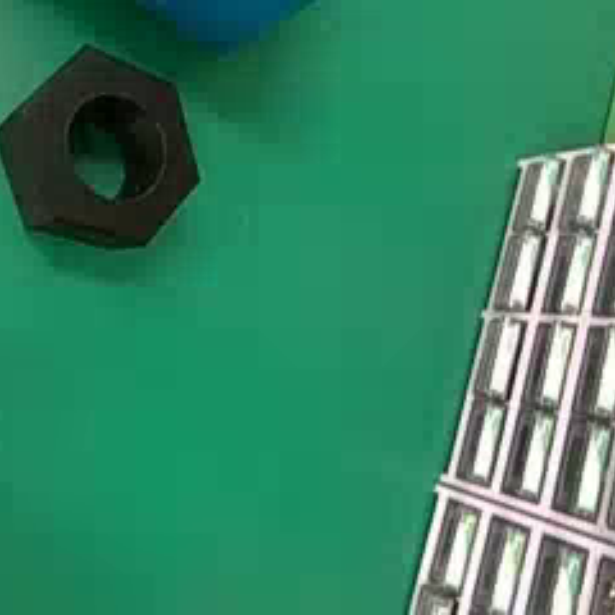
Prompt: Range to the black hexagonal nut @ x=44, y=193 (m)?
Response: 0.252 metres from the camera.

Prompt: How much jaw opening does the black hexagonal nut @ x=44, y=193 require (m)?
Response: roughly 0.101 metres

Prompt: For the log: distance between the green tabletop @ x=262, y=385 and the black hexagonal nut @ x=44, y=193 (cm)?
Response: Around 20.2 centimetres.

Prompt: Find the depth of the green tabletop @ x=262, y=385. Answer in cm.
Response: Looks like 38.7 centimetres.

